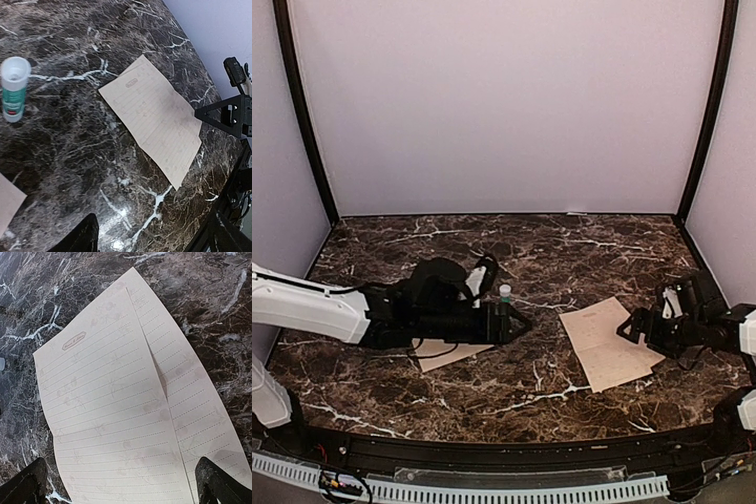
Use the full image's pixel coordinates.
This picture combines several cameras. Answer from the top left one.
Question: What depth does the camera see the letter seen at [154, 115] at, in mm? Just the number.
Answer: 313

